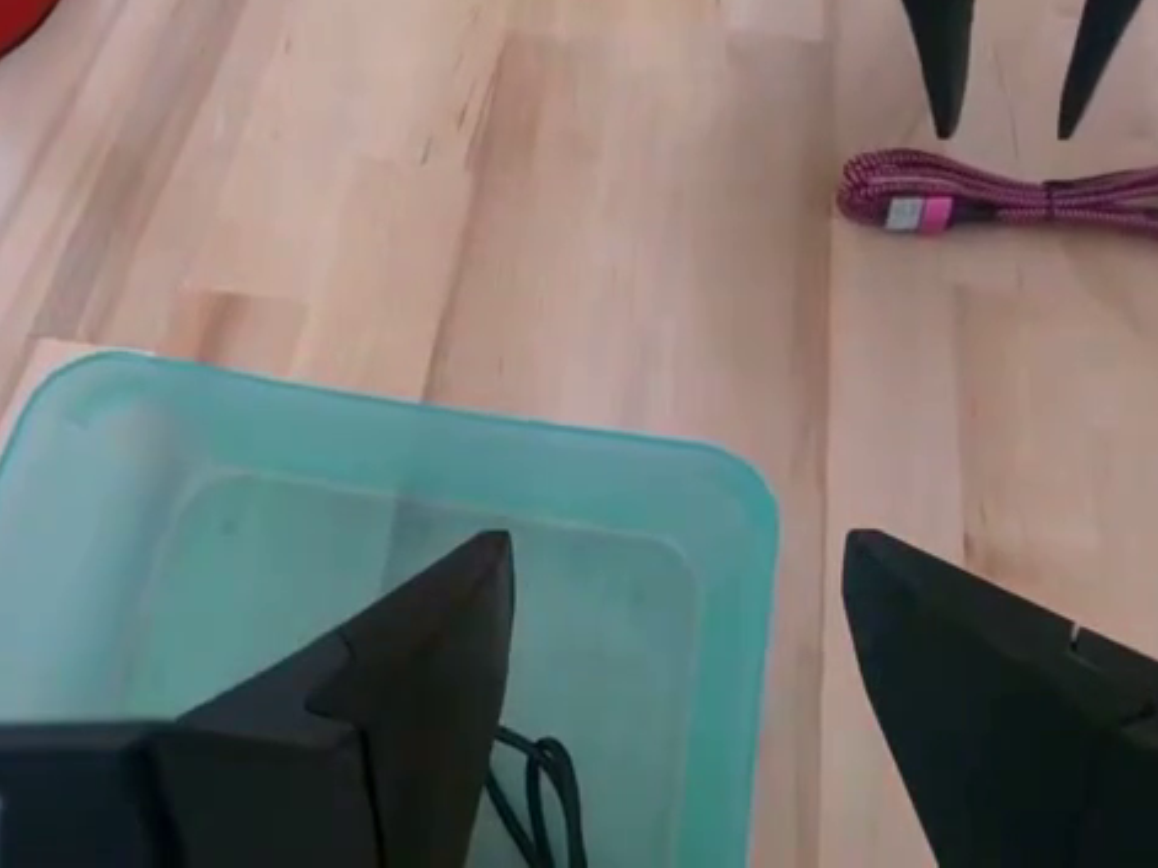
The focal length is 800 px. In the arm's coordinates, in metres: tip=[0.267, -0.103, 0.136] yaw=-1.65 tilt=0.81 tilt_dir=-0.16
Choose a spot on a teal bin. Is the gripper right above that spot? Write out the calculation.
Teal bin: at (217, 502)
Going straight down, the gripper lands at: (610, 707)
Error right in the picture ≈ -0.126 m
Error up in the picture ≈ 0.060 m
Picture right, in the arm's axes = (cos(yaw), sin(yaw)) = (cos(-1.65), sin(-1.65)) = (-0.079, -0.997)
Picture up, in the arm's axes = (-sin(yaw), cos(yaw)) = (0.997, -0.079)
Move = error right × picture right + error up × picture up = -0.126 × (-0.079, -0.997) + 0.060 × (0.997, -0.079) = (0.070, 0.121) m
Target = tip + move = (0.267, -0.103) + (0.070, 0.121) = (0.337, 0.018) m
Distance to move = √(0.070² + 0.121²) = 0.140 m
Lined up (within 0.02 m)? 0.140 ≥ 0.02, so no
